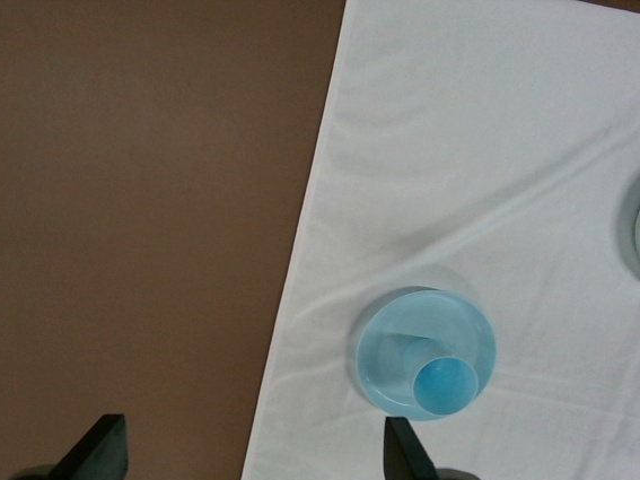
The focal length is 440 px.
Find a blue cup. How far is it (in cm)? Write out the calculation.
Position in the image: (447, 385)
Opposite edges: (419, 405), (469, 367)
Size in the image = √((469 - 419)² + (405 - 367)²) = 63 px
Physical size ≈ 7.7 cm
Depth = focal length × physical size / size in the image = 440 × 7.7 / 63 = 53.8 cm
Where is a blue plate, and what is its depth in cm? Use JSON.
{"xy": [389, 341], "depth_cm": 58.1}
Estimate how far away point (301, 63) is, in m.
0.509
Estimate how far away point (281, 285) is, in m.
0.569
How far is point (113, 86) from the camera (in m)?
0.515
